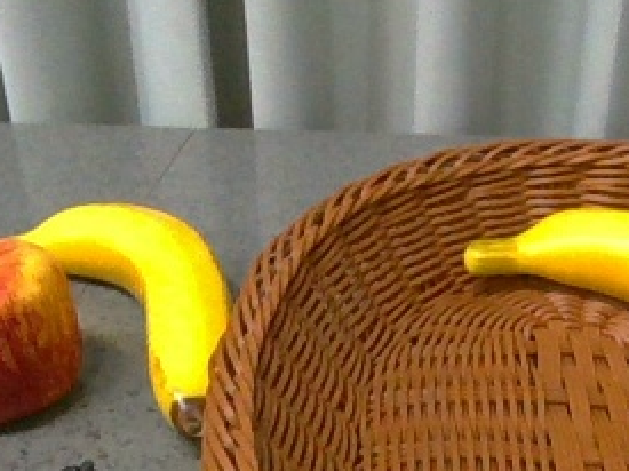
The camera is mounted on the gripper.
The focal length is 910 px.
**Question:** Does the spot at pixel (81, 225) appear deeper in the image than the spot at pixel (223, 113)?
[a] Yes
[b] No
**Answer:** b

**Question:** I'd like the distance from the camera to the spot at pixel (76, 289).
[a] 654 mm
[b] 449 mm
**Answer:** b

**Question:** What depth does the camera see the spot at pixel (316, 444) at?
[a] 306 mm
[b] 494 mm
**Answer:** a

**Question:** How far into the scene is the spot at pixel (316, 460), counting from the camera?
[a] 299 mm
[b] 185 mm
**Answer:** a

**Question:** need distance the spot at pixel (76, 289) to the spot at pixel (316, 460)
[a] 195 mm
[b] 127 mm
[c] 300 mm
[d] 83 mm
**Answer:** a

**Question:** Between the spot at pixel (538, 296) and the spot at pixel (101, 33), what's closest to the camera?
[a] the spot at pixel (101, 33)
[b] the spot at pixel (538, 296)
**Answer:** b

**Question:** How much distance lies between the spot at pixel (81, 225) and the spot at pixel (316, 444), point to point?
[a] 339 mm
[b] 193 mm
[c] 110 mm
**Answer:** b

